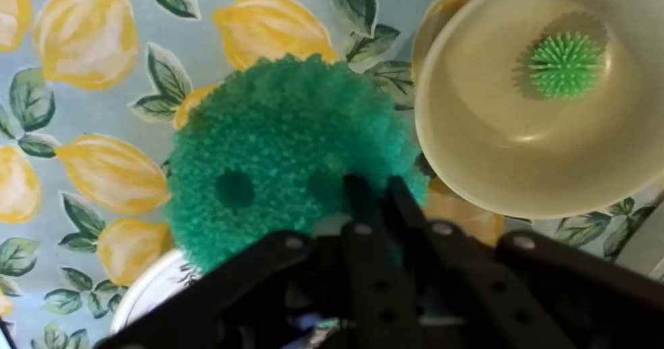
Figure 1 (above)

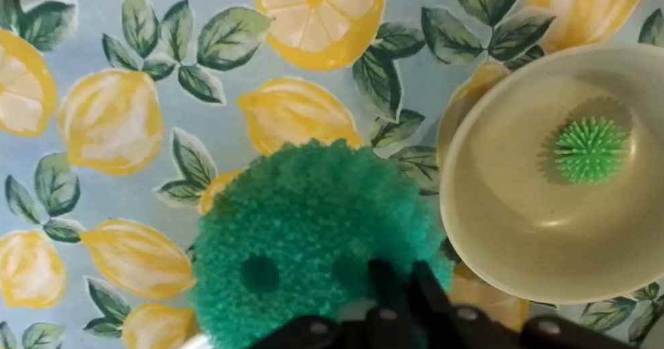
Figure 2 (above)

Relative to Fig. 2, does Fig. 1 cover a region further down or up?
down
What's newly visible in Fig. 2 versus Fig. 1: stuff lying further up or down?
up
